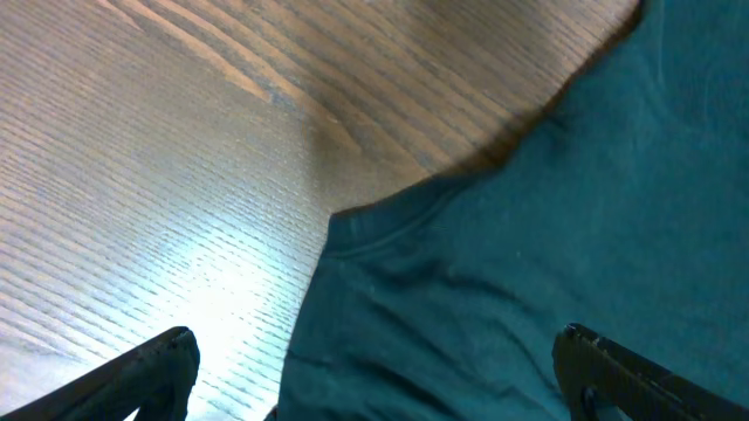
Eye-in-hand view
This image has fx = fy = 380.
(1) Looking at the image, does the garment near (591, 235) sit to the right of the end effector? (Y/N)
Solution: Y
(2) how much further does the gripper need to advance to be level with the garment
(Unit: mm) A rough figure will do.
Solution: The garment is 151 millimeters ahead.
